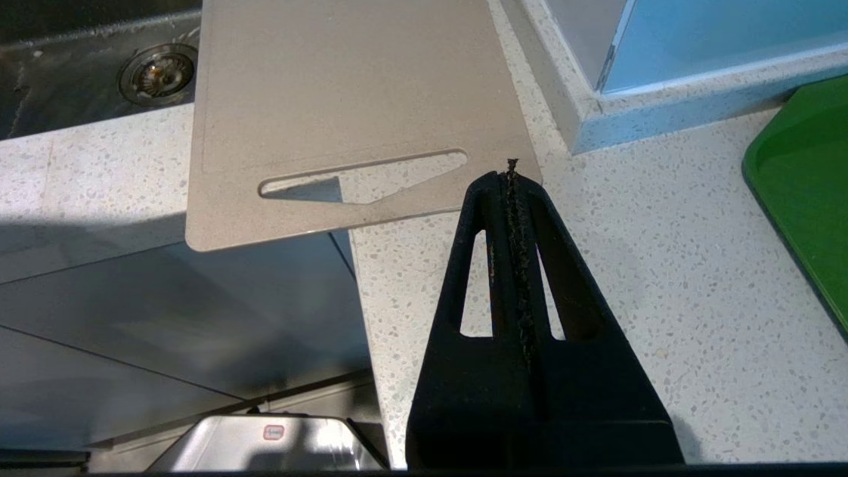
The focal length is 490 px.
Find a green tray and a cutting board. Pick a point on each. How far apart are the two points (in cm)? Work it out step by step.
Green tray: at (840, 164), depth ≈ 36.7 cm
Cutting board: at (354, 75), depth ≈ 39.5 cm
Gap in the image plane ≈ 38.2 cm
Depth gap = 39.5 - 36.7 = 2.8 cm
Straight-line distance = √(gap in the image plane² + depth gap²) = √(38.2² + 2.8²) = 38.3 cm
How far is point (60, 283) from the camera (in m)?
0.384
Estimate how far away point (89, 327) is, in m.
0.472
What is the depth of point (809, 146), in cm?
37.2
